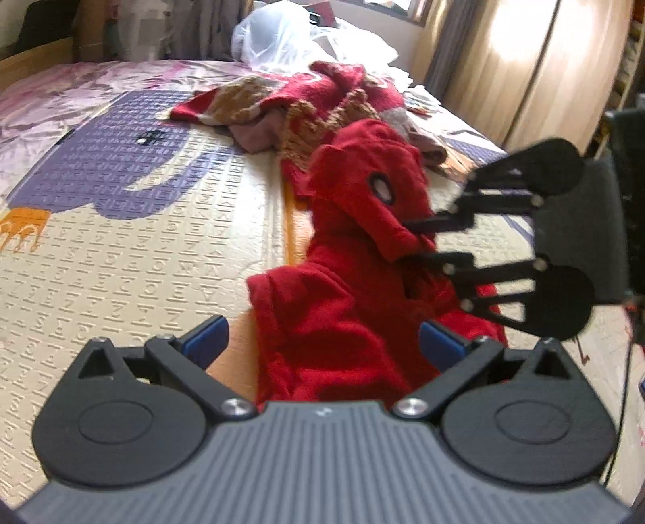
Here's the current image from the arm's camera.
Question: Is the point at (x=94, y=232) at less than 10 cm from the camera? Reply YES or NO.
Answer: NO

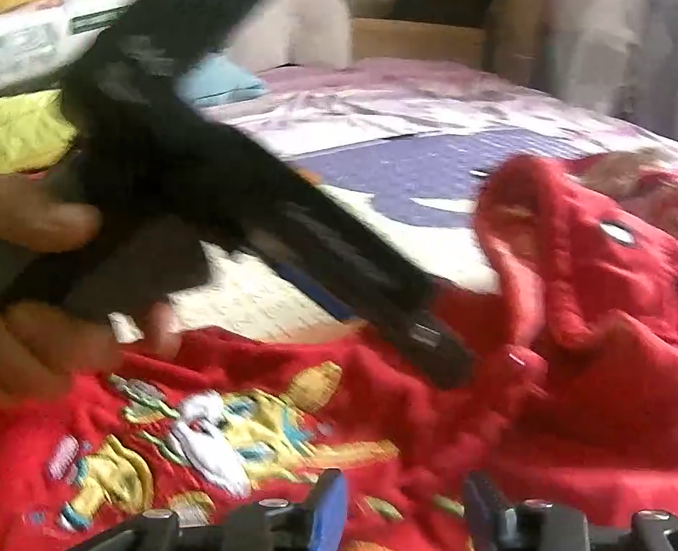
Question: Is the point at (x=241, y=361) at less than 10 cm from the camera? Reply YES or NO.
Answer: NO

